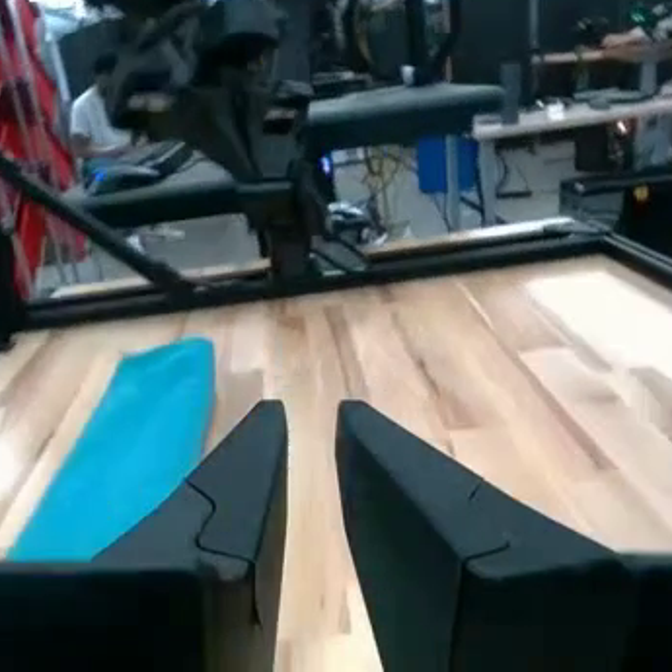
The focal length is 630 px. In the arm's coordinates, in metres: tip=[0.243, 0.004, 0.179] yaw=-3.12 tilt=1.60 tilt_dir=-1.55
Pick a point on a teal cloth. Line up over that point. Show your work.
Teal cloth: at (135, 454)
Where the gripper would land: below the image
Offset right in the image ≈ -0.127 m
Offset up in the image ≈ 0.310 m
Image right, in the arm's axes = (cos(yaw), sin(yaw)) = (cos(-3.12), sin(-3.12)) = (-1.000, -0.022)
Image up, in the arm's axes = (-sin(yaw), cos(yaw)) = (0.022, -1.000)
Move = offset right · image right + offset up · image up = -0.127 · (-1.000, -0.022) + 0.310 · (0.022, -1.000) = (0.134, -0.307) m
Target = tip + move = (0.243, 0.004) + (0.134, -0.307) = (0.377, -0.303) m
Distance to move = √(0.134² + (-0.307)²) = 0.335 m
Already lined up (within 0.02 m)? 0.335 ≥ 0.02, so no
